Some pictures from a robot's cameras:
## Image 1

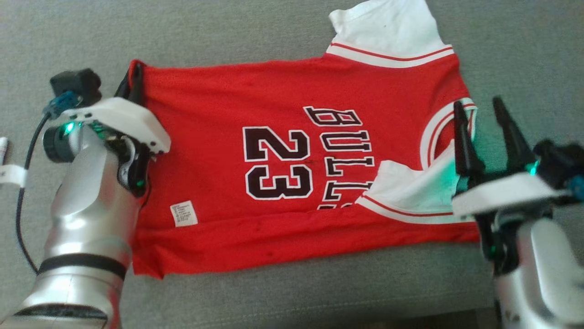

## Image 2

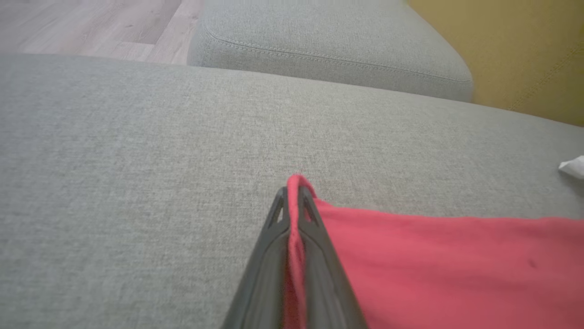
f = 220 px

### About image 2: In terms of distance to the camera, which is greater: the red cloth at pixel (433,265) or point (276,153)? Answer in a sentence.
I'd go with point (276,153).

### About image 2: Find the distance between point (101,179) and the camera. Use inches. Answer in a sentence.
The depth is 4.5in.

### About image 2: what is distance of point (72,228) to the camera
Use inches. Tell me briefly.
Looks like 3.8in.

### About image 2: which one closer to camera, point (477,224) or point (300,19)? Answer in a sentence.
Point (477,224) is nearer the lens.

